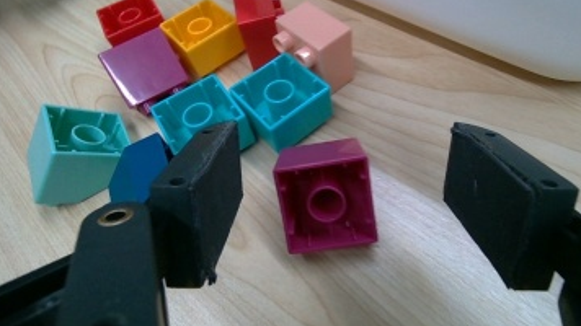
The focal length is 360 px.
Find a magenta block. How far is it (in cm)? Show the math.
Pixel: (320, 170)
Edge pixels: (317, 144), (332, 247)
Size in pixels = √((332 - 317)² + (247 - 144)²) = 104 px
Physical size ≈ 3.7 cm
Depth = focal length × physical size / size in pixels = 360 × 3.7 / 104 = 12.8 cm
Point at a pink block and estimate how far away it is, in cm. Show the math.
Pixel: (314, 36)
Edge pixels: (283, 16), (354, 68)
Size in pixels = √((354 - 283)² + (68 - 16)²) = 88 px
Physical size ≈ 4.1 cm
Depth = focal length × physical size / size in pixels = 360 × 4.1 / 88 = 16.8 cm
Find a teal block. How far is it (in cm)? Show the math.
Pixel: (80, 139)
Edge pixels: (72, 203), (83, 109)
Size in pixels = √((83 - 72)² + (203 - 109)²) = 95 px
Physical size ≈ 4.2 cm
Depth = focal length × physical size / size in pixels = 360 × 4.2 / 95 = 15.9 cm
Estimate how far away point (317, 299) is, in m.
0.12
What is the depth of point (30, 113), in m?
0.19
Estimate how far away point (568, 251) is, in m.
0.07
